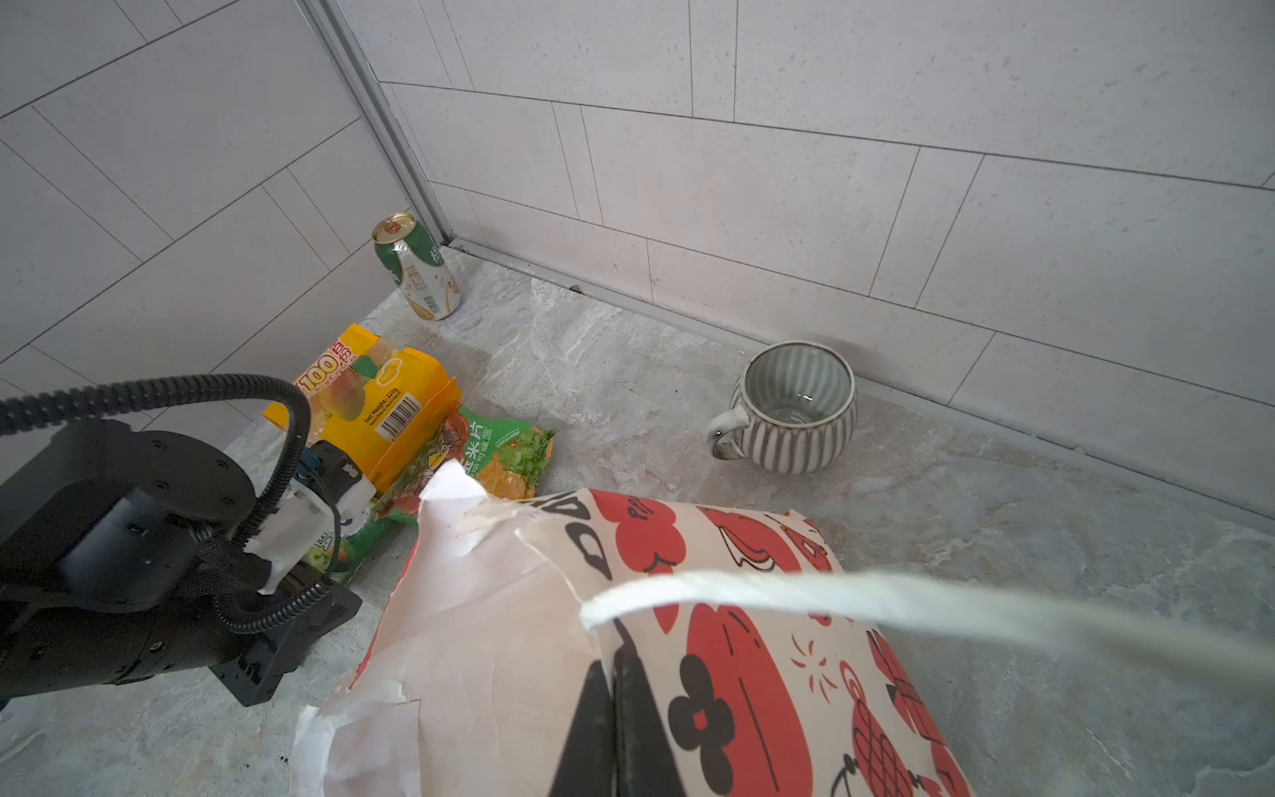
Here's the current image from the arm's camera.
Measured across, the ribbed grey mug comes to 96 mm.
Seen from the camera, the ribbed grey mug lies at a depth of 422 mm.
